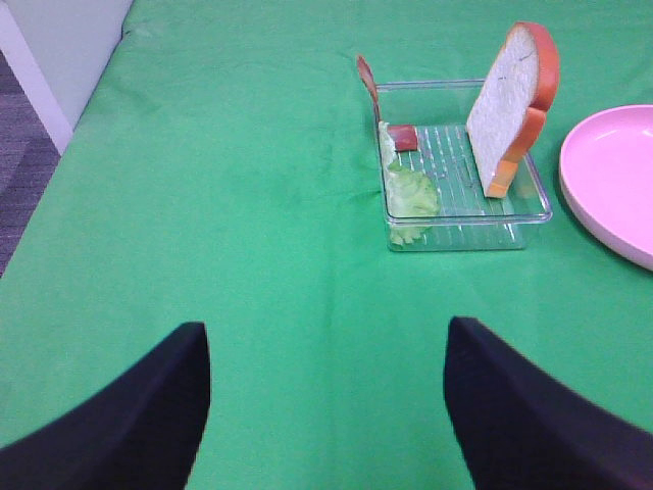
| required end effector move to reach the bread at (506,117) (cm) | 16 to the right / 0 up / 34 forward |
